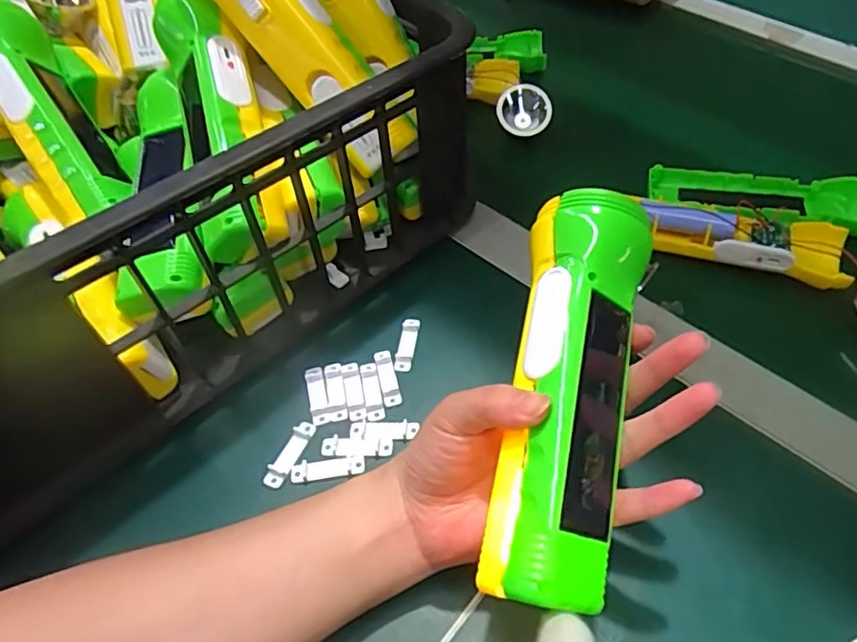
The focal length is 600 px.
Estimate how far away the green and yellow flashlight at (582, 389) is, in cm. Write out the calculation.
Edge pixels: (596, 187), (537, 606)
True span ~ 17.5 cm
Span in pixels = sqrt((596 - 537)**2 + (606 - 187)**2) = 423 px
Distance = focal length * true span / span in pixels = 600 * 17.5 / 423 = 24.8 cm
